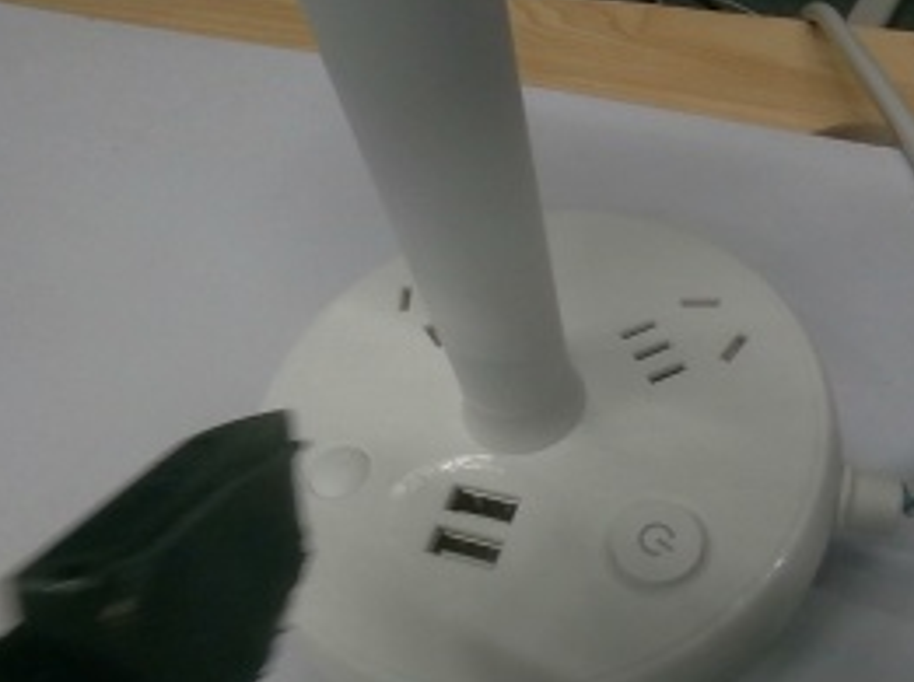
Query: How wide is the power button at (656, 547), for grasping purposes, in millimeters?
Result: Close to 15 millimeters.
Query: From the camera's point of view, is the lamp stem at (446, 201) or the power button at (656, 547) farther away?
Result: That would be the power button.
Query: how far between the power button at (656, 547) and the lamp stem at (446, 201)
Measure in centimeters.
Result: Straight line: 6.5 centimeters.
